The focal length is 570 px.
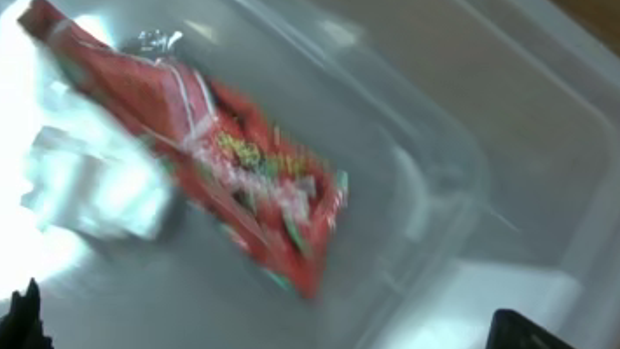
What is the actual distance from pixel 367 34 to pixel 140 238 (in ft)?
0.405

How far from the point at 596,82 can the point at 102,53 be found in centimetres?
17.6

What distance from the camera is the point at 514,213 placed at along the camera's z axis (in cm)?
25.1

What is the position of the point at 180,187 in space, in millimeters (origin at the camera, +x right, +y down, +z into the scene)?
(-52, 5, 224)

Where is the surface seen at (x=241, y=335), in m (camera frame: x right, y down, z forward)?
(-0.027, 0.063, 0.224)

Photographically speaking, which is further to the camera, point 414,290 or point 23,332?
point 414,290

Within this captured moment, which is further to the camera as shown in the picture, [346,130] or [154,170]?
[346,130]

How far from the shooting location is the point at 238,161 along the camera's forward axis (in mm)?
219

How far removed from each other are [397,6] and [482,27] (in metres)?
0.035

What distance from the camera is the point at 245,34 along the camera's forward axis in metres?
0.247

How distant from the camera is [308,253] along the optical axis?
0.226m

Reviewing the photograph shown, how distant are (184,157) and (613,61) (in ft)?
0.482

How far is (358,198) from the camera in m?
0.243

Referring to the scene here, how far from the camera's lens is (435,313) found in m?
0.240

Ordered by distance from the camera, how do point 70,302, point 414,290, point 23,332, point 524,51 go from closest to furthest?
point 23,332
point 524,51
point 70,302
point 414,290

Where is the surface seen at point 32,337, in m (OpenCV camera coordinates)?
(-0.045, 0.026, 0.089)

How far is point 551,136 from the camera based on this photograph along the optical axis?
194mm

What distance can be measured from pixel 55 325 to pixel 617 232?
19.2 centimetres

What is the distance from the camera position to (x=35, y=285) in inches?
8.13

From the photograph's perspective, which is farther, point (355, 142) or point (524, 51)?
point (355, 142)

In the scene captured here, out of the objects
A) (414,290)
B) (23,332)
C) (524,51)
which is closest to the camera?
(23,332)

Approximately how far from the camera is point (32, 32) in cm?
22.4

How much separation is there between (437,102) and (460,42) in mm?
50
